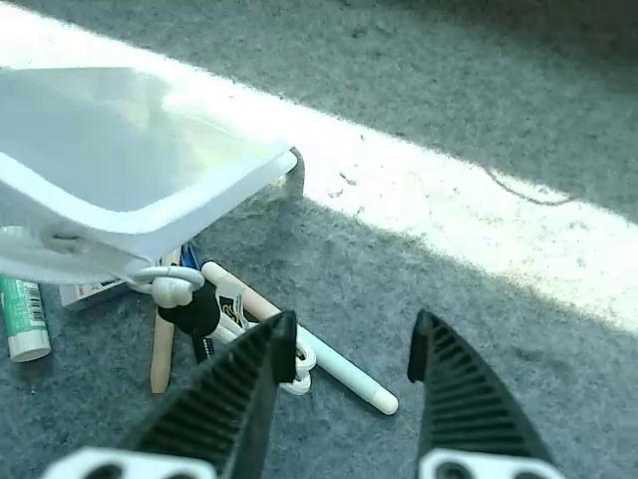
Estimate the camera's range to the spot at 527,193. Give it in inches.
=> Estimated at 12.2 in.
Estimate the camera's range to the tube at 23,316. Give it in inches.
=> Estimated at 10.2 in.
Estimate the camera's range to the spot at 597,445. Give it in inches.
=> Estimated at 9.9 in.
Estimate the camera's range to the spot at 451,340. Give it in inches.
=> Estimated at 4.4 in.
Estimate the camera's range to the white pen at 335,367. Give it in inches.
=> Estimated at 10.3 in.
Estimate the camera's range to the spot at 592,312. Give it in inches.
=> Estimated at 11.0 in.
